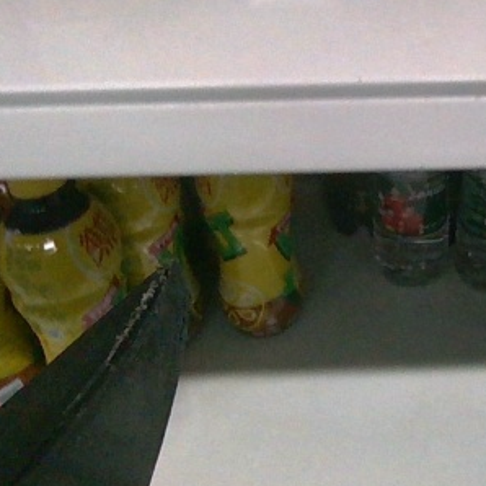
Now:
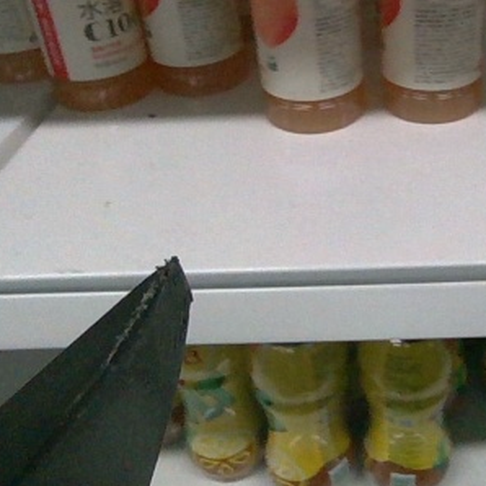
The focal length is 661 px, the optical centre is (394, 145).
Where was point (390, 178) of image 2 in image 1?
out of view
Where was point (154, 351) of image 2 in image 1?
on the gripper
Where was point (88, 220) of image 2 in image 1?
out of view
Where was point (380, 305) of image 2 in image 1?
out of view
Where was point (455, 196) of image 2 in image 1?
[6, 45]
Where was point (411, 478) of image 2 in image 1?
hidden
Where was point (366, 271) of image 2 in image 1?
out of view
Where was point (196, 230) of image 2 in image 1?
out of view
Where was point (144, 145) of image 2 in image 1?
out of view
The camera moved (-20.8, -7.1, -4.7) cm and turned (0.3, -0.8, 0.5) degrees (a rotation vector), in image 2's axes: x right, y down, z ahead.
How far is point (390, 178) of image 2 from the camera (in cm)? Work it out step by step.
In image 1: out of view, so can't triangulate
Depth ~ 36.9 cm
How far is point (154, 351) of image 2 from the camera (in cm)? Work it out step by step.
In image 1: it moves with the camera, so can't triangulate
Depth ~ 8.6 cm
